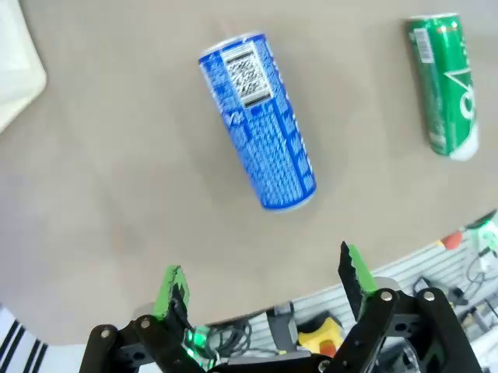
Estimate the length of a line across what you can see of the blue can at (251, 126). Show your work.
Real size: about 5.1 cm
Opposite edges: (229, 136), (292, 110)
Size in pixels = sqrt((292 - 229)^2 + (136 - 110)^2) = 68 px
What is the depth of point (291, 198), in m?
0.218
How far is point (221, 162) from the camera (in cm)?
26.1
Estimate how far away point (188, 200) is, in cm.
27.7
